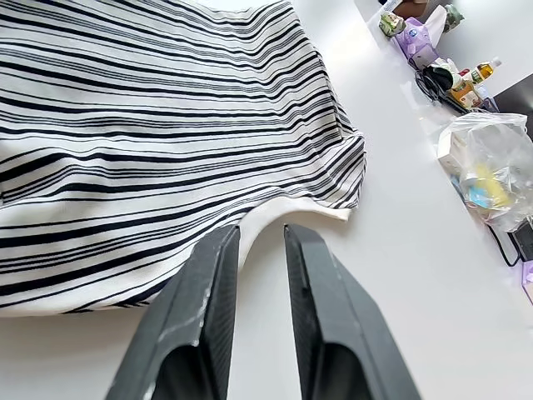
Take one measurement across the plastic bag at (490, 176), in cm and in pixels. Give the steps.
True size ≈ 21.8 cm
Endpoints: (490, 113), (490, 224)
Size in pixels = 224 - 113 = 111 px
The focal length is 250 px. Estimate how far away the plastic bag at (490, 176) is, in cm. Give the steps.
Distance from the camera = focal length * true size / size in pixels = 250 * 21.8 / 111 = 49.1 cm
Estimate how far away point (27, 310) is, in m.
0.105
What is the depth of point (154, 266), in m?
0.139
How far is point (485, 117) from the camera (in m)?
0.483
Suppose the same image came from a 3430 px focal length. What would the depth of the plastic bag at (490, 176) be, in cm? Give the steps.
Distance from the camera = focal length * true size / size in pixels = 3430 * 21.8 / 111 = 673.6 cm
